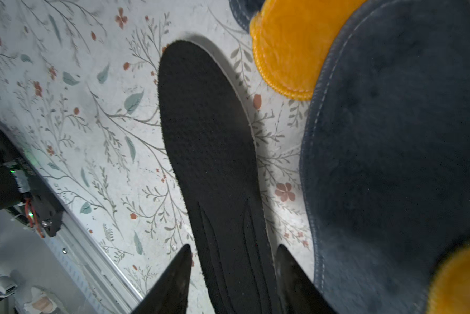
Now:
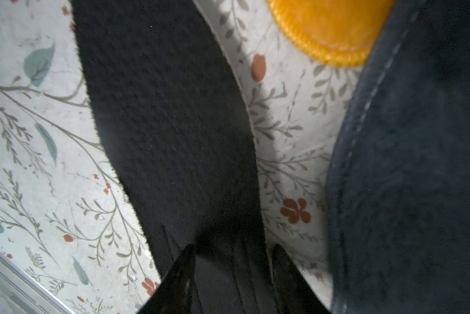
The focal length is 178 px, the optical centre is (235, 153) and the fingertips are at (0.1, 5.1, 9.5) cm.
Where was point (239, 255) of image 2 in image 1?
[247, 224]
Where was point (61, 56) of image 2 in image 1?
[146, 97]
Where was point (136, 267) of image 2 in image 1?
[177, 238]
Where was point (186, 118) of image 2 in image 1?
[216, 131]
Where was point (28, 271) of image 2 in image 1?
[101, 244]
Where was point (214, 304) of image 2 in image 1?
[231, 264]
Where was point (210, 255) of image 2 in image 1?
[227, 224]
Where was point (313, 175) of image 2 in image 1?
[294, 166]
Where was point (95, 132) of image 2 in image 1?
[161, 140]
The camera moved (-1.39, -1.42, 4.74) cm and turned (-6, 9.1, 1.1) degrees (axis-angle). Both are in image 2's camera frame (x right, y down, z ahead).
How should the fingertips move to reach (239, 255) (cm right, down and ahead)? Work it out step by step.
Same point in image 1: (247, 224)
Lens distortion: small
Corrected for the turn = (247, 224) rotated by (6, -9.1, -1.1) degrees = (220, 203)
Shift in y = 203 - 255 = -52 px
Pixels from centre = 203 - 153 = 50 px
Depth = (focal length × move down - pixels from centre × move ahead) / shift = (178 × (-1.42) - 50 × 4.74) / (-52) = (-252.76 - 237) / (-52) = -489.76 / (-52) = 9.4 cm
Right of the camera ≈ 0.2 cm
Down from the camera ≈ 5.0 cm
From the fingertips = (right, down, depth) - fingertips = (0.2, 5.0, 9.4) - (0.1, 5.1, 9.5) = (0.1, -0.1, -0.1) cm
Between the fingers? yes
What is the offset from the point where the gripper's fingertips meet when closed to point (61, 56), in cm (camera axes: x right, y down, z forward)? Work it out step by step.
Same point in image 1: (146, 97)
Lens distortion: small
Corrected for the turn = (146, 97) rotated by (6, -9.1, -1.1) degrees = (101, 71)
Shift in x = 101 - 61 = 40 px
Pixels from centre = 101 - 235 = -134 px
Depth = (focal length × move right - pixels from centre × move ahead) / shift = (178 × (-1.39) - (-134) × 4.74) / 40 = (-247.42 - (-635.16)) / 40 = 387.74 / 40 = 9.7 cm
Right of the camera ≈ -9.5 cm
Down from the camera ≈ -5.0 cm
From the fingertips = (right, down, depth) - fingertips = (-9.5, -5.0, 9.7) - (0.1, 5.1, 9.5) = (-9.6, -10.1, 0.2) cm
Between the fingers? no
